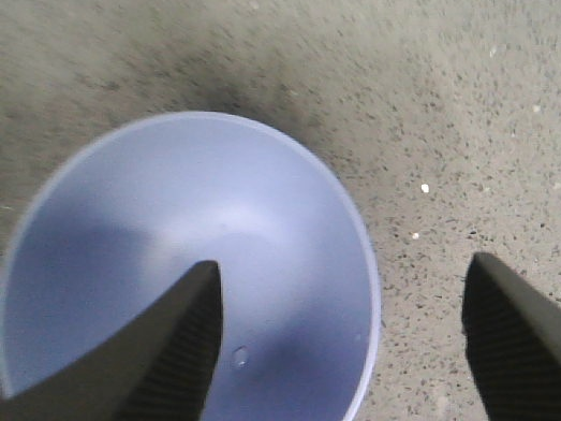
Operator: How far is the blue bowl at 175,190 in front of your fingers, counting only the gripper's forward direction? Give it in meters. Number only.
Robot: 0.136
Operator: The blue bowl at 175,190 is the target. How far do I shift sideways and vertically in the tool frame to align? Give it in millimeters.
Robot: 83 to the left and 37 down
